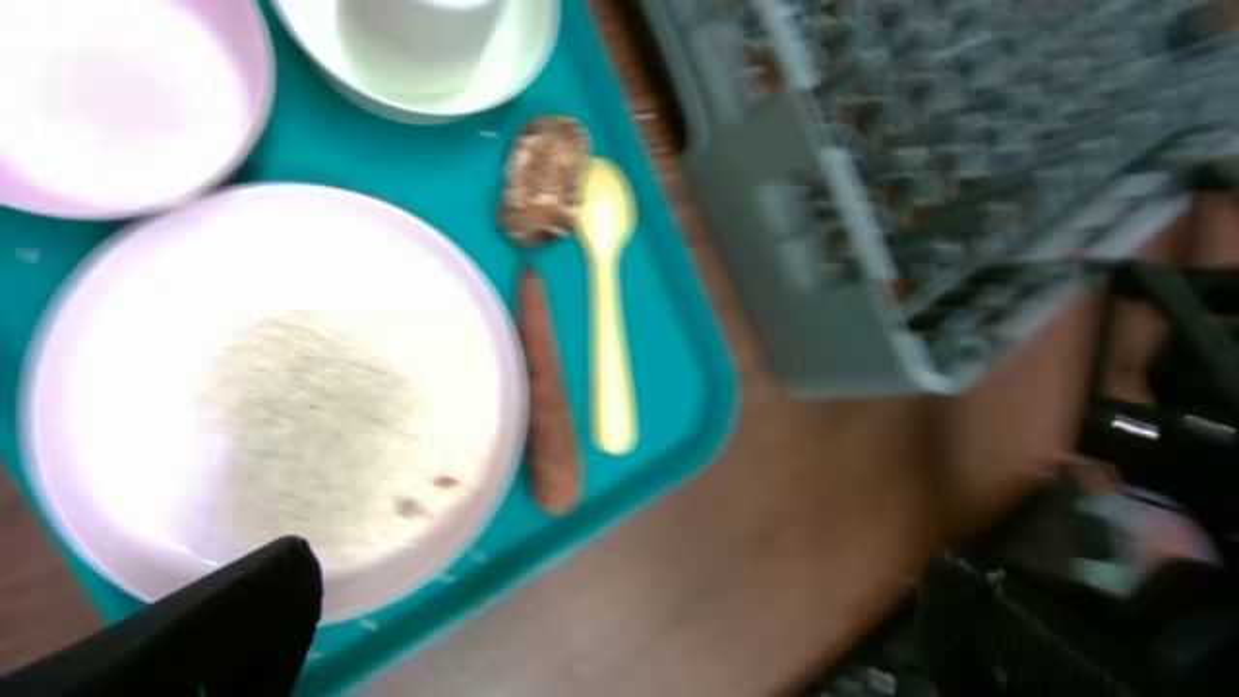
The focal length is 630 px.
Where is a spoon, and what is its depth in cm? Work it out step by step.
Position in the image: (608, 206)
Edges: (604, 159), (609, 453)
Apparent size = √((609 − 604)² + (453 − 159)²) = 294 px
True size ≈ 15.8 cm
Distance = focal length × true size ÷ apparent size = 630 × 15.8 ÷ 294 = 33.9 cm
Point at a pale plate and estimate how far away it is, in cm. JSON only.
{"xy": [273, 248], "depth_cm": 27.3}
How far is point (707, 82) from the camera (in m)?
0.323
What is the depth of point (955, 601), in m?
0.086
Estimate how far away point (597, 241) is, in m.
0.336
